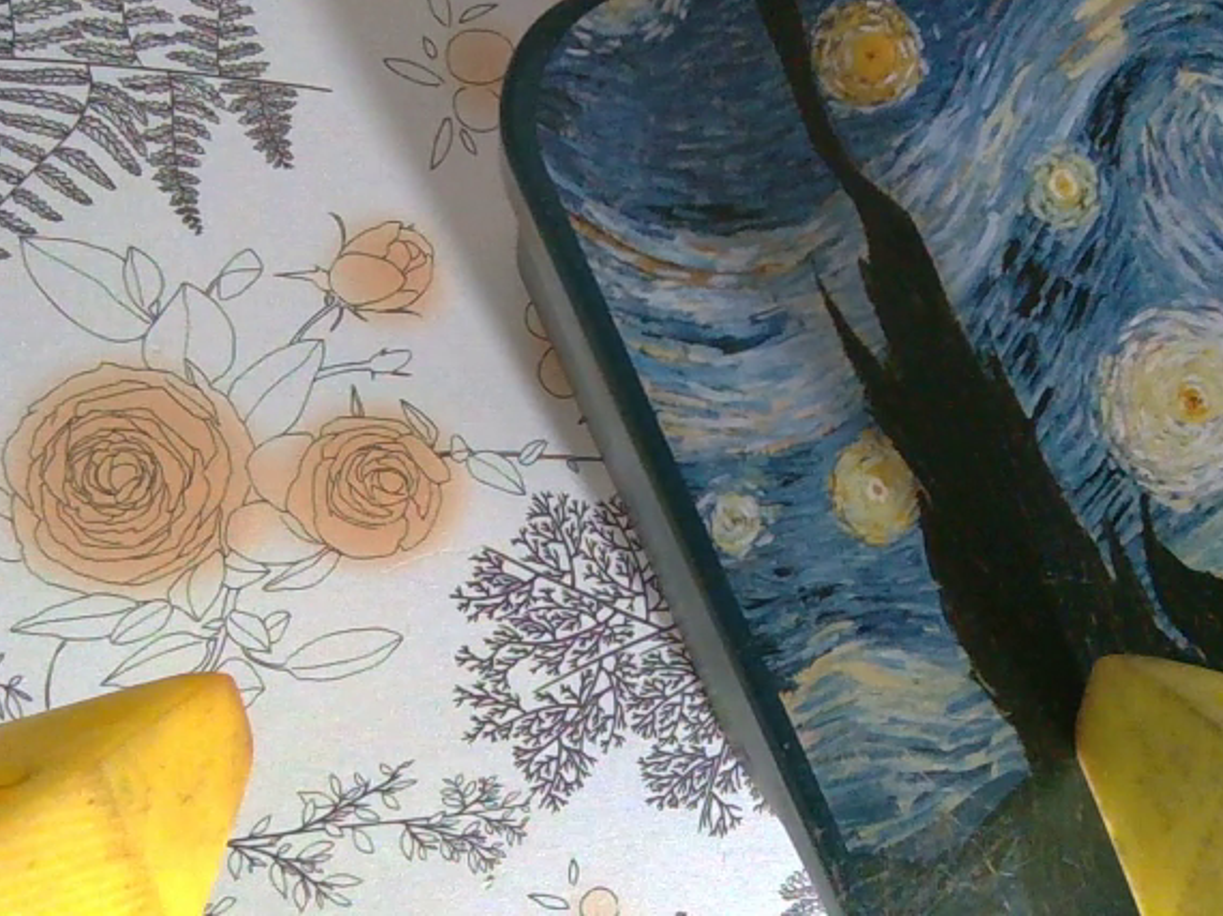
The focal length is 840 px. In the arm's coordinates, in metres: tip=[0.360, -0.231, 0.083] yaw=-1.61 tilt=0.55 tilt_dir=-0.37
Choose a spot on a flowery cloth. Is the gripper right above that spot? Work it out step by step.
Flowery cloth: pixel (275, 445)
Where the gripper would land: (591, 606)
Offset right in the picture ≈ -0.057 m
Offset up in the picture ≈ 0.031 m
Picture right, in the arm's axes = (cos(yaw), sin(yaw)) = (cos(-1.61), sin(-1.61)) = (-0.039, -0.999)
Picture up, in the arm's axes = (-sin(yaw), cos(yaw)) = (0.999, -0.039)
Move = offset right × picture right + offset up × picture up = -0.057 × (-0.039, -0.999) + 0.031 × (0.999, -0.039) = (0.033, 0.056) m
New position = tip + move = (0.360, -0.231) + (0.033, 0.056) = (0.393, -0.175) m
Distance to move = √(0.033² + 0.056²) = 0.065 m
Lined up (within 0.02 m)? 0.065 ≥ 0.02, so no
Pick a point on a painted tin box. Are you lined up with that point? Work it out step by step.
Painted tin box: pixel (923, 191)
Where the gripper would land: (591, 606)
Offset right in the picture ≈ 0.032 m
Offset up in the picture ≈ 0.058 m
Picture right, in the arm's axes = (cos(yaw), sin(yaw)) = (cos(-1.61), sin(-1.61)) = (-0.039, -0.999)
Picture up, in the arm's axes = (-sin(yaw), cos(yaw)) = (0.999, -0.039)
Move = offset right × picture right + offset up × picture up = 0.032 × (-0.039, -0.999) + 0.058 × (0.999, -0.039) = (0.057, -0.034) m
New position = tip + move = (0.360, -0.231) + (0.057, -0.034) = (0.417, -0.265) m
Distance to move = √(0.057² + (-0.034)²) = 0.066 m
Lined up (within 0.02 m)? 0.066 ≥ 0.02, so no
